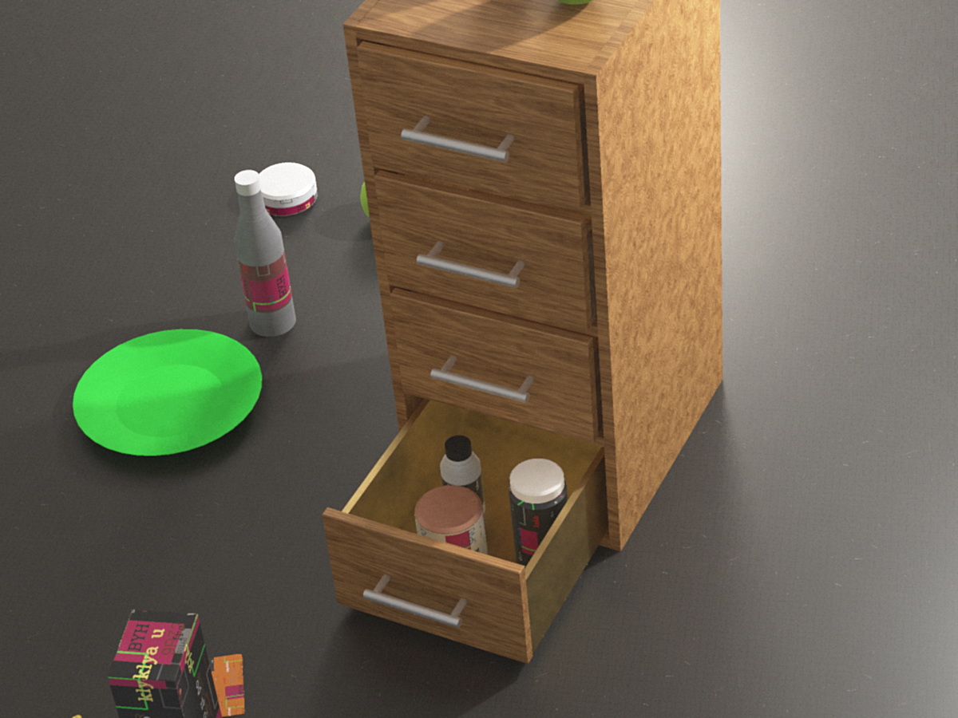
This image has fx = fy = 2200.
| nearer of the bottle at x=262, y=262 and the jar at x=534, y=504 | jar |
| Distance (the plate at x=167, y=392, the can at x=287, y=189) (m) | 0.39 |
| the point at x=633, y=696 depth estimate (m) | 2.33 |
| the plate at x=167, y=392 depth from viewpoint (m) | 2.75 |
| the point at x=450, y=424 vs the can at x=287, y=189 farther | can at x=287, y=189 |
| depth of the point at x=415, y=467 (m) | 2.52 |
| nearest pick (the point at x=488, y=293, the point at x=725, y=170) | point at x=488, y=293 |
